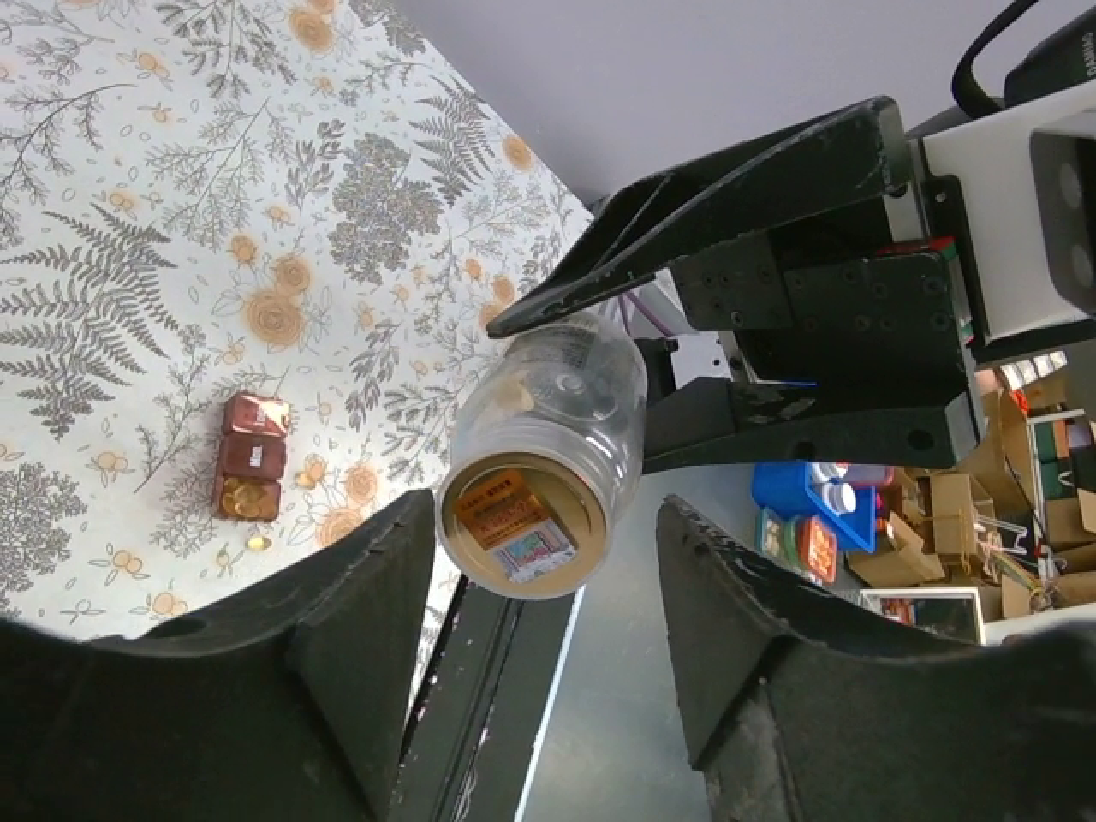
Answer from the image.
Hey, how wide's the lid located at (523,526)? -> About 1.5 inches.
